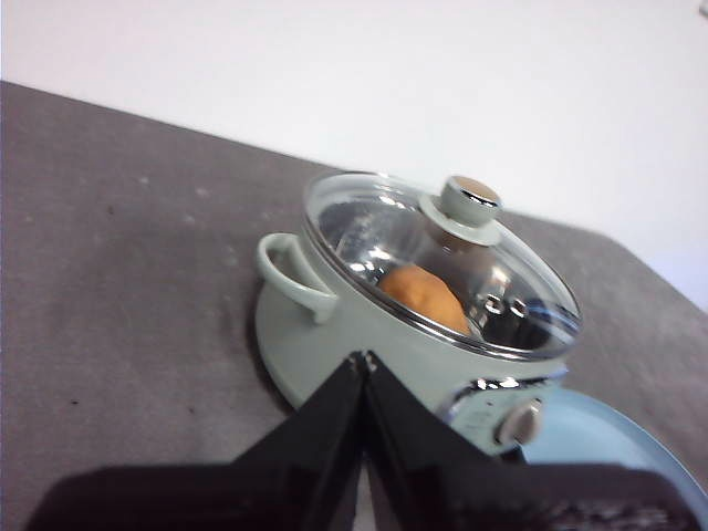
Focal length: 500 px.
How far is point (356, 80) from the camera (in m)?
0.81
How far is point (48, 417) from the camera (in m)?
0.31
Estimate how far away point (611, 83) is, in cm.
94.0
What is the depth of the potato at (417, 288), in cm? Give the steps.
Physical size: about 7.6 cm
Opposite edges: (389, 272), (466, 318)
Size in the image = sqrt((466 - 389)^2 + (318 - 272)^2) = 90 px
Depth = focal length * physical size / size in the image = 500 * 7.6 / 90 = 42.2 cm
